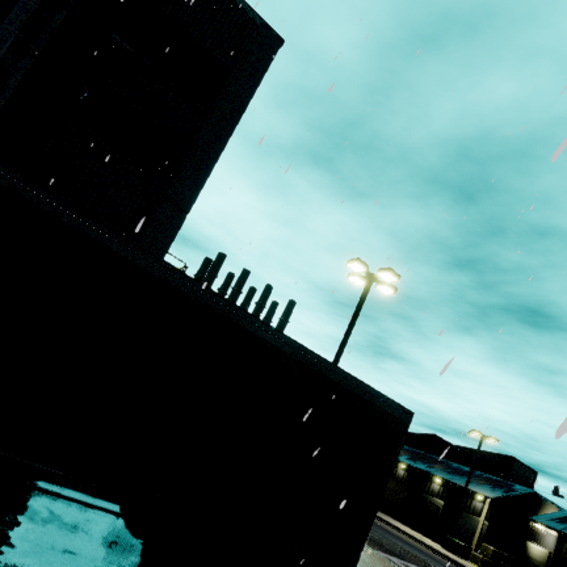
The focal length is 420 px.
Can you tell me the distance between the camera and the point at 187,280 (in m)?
5.61

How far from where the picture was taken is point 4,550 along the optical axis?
4526mm

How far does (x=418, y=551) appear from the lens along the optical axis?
25.0 meters

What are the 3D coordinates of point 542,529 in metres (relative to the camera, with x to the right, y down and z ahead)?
(24.28, 23.43, 39.83)

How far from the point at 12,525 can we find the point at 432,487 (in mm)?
50220

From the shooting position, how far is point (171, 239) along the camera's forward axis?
13.3m

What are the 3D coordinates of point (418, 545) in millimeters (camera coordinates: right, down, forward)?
(9346, 18534, 28815)

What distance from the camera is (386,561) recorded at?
48.8 feet

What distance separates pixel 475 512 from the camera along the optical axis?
41952 mm

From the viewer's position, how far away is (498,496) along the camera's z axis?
36548 millimetres

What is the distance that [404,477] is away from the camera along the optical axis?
49.9m

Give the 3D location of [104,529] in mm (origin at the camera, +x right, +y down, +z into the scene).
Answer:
(-3037, 4148, 6464)

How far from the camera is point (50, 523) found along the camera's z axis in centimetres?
577
